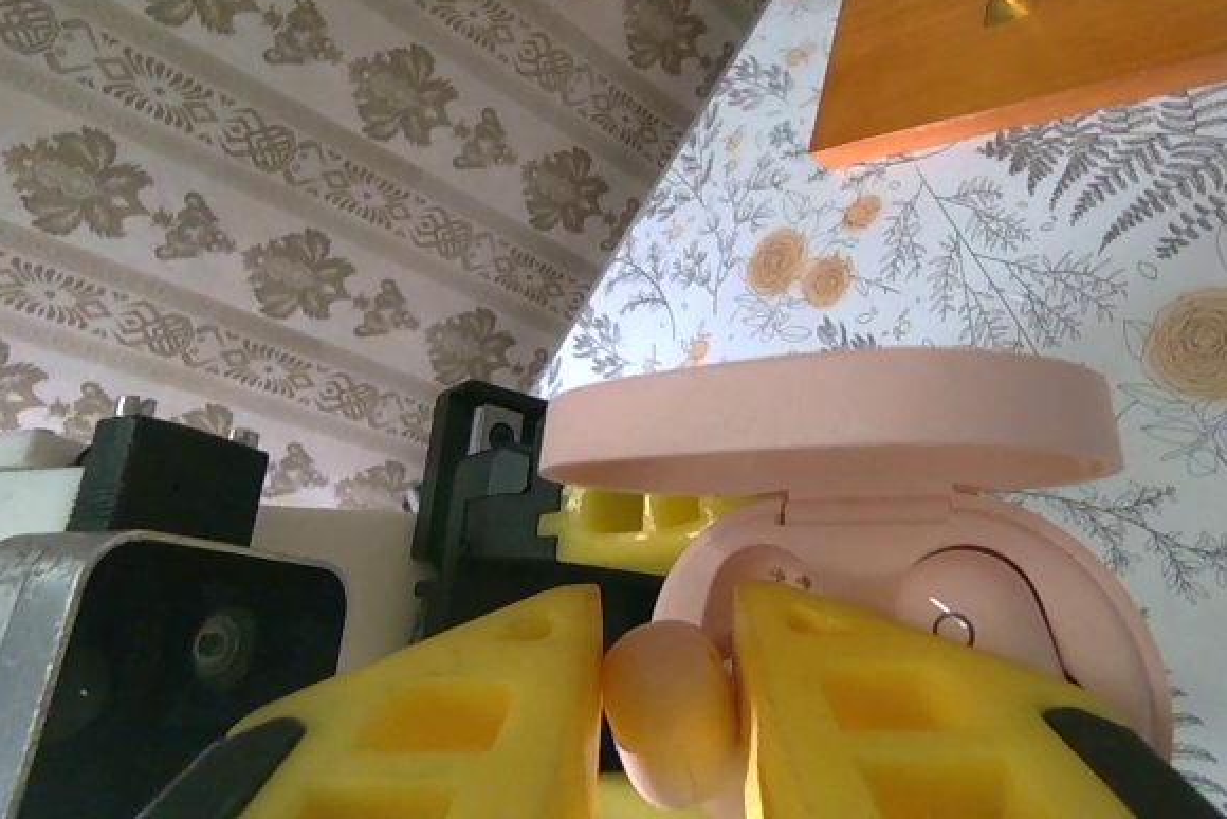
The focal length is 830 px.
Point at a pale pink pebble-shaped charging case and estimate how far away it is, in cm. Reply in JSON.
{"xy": [878, 447], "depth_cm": 6.9}
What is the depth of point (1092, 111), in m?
0.345
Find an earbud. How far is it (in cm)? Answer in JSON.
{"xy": [967, 597], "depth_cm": 8.6}
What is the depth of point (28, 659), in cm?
8.5
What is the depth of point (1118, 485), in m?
0.283
